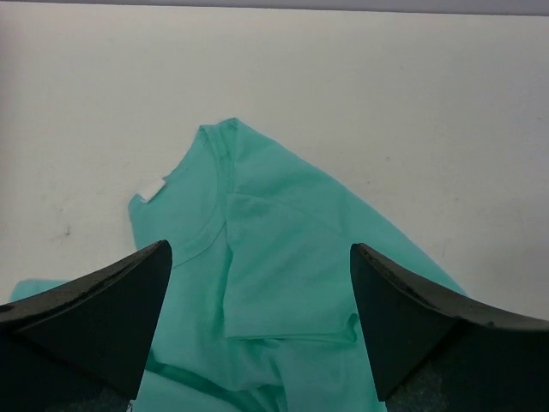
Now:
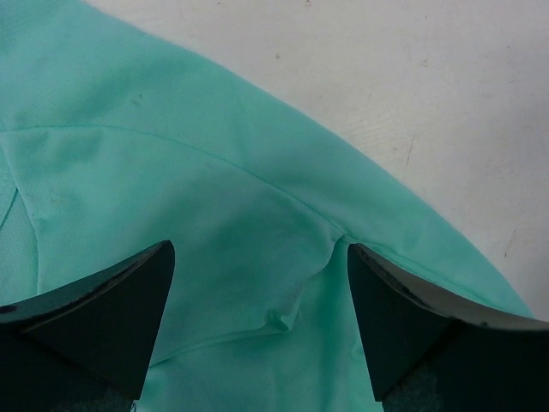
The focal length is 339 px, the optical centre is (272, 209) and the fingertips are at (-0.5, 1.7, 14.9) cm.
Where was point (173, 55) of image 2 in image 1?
[315, 172]
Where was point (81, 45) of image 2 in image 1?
[275, 161]
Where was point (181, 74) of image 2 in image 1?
[318, 182]
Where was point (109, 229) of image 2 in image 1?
[265, 253]
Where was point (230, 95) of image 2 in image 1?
[341, 197]
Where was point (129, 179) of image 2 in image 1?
[281, 229]
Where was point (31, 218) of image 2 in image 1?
[228, 238]
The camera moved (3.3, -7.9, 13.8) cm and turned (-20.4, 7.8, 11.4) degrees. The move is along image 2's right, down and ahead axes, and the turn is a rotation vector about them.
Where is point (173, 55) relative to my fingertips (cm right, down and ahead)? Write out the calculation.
Same point in image 1: (315, 172)
Lens distortion: small
Corrected for the turn = (315, 172) rotated by (20.4, -7.8, -11.4) degrees = (249, 36)
Parallax in x = 249 - 173 = 76 px
Pixels from centre = 249 - 272 = -23 px
Depth = (focal length * move right - pixels from centre * move ahead) / parallax = (339 * 3.3 - (-23) * 13.8) / 76 = (1118.7 - (-317.4)) / 76 = 1436.1 / 76 = 18.9 cm
Right of the camera = (x - centre x) * depth / focal length = (173 - 272) * 18.9 / 339 = -5.5 cm
Down from the camera = (y - centre y) * depth / focal length = (55 - 209) * 18.9 / 339 = -8.6 cm
From the fingertips = (right, down, depth) - fingertips = (-5.5, -8.6, 18.9) - (-0.5, 1.7, 14.9) = (-5.0, -10.3, 4.0) cm
Between the fingers? no
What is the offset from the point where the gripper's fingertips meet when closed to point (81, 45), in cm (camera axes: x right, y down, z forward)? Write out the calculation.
Same point in image 1: (275, 161)
Lens distortion: small
Corrected for the turn = (275, 161) rotated by (20.4, -7.8, -11.4) degrees = (202, 30)
Parallax in x = 202 - 81 = 121 px
Pixels from centre = 202 - 272 = -70 px
Depth = (focal length * move right - pixels from centre * move ahead) / parallax = (339 * 3.3 - (-70) * 13.8) / 121 = (1118.7 - (-966)) / 121 = 2084.7 / 121 = 17.2 cm
Right of the camera: about -9.8 cm
Down from the camera: about -8.5 cm
From the fingertips = (right, down, depth) - fingertips = (-9.8, -8.5, 17.2) - (-0.5, 1.7, 14.9) = (-9.3, -10.2, 2.3) cm
Between the fingers? no
